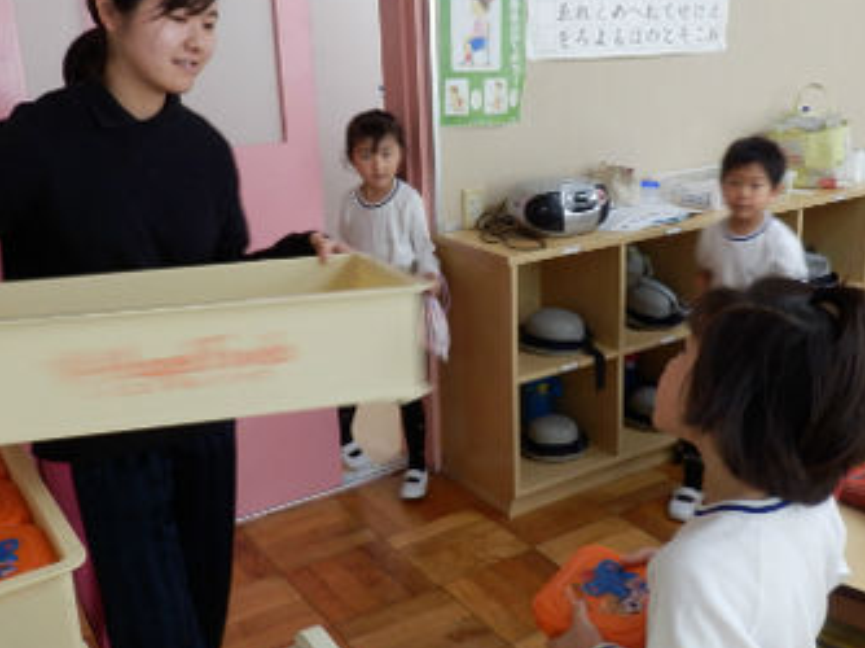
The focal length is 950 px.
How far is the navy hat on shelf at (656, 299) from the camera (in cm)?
332.4
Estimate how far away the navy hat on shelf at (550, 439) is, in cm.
323.4
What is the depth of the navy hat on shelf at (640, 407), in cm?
348.8
